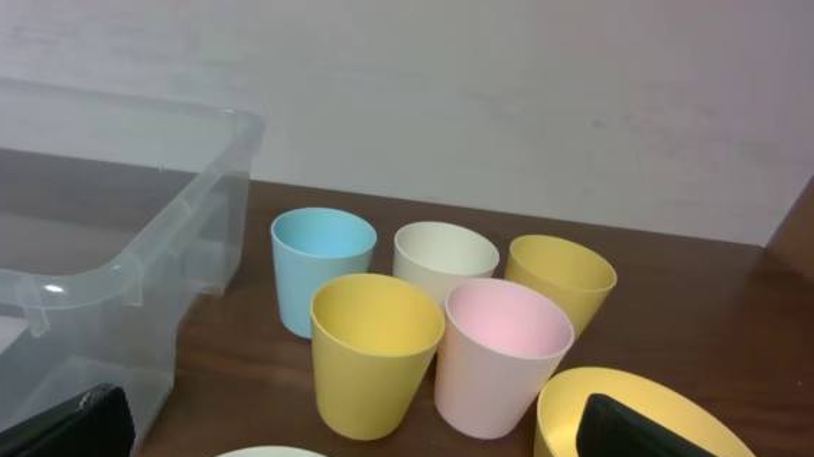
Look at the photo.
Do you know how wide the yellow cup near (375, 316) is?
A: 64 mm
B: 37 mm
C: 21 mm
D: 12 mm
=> A
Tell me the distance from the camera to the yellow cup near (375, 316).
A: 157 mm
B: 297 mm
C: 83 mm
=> B
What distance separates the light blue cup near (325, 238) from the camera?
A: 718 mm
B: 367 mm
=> B
